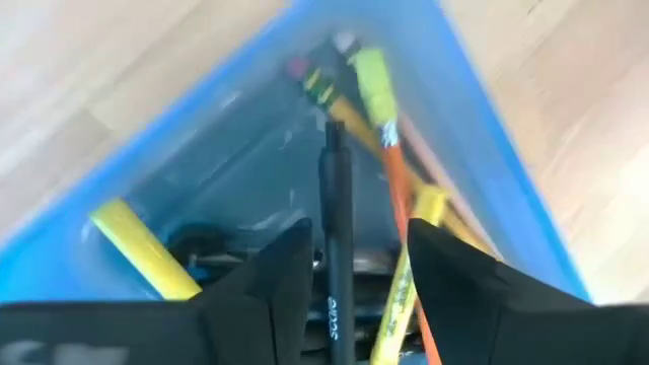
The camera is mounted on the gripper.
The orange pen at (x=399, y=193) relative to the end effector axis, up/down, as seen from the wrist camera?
up by 8 millimetres
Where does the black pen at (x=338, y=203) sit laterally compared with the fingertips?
left by 4 millimetres
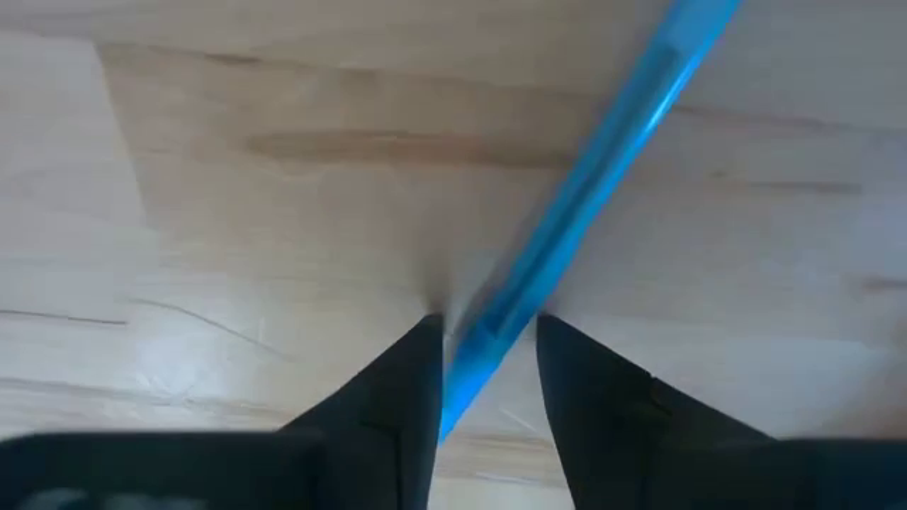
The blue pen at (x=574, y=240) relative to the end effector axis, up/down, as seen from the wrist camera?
up by 27 millimetres
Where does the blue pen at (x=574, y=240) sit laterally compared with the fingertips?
right by 14 millimetres
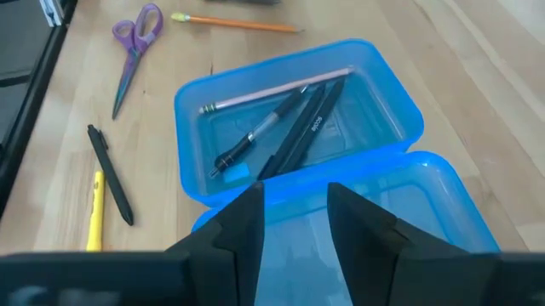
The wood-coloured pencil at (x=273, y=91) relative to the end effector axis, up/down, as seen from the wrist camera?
up by 10 millimetres
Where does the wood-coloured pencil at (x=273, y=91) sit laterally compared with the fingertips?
left by 6 millimetres
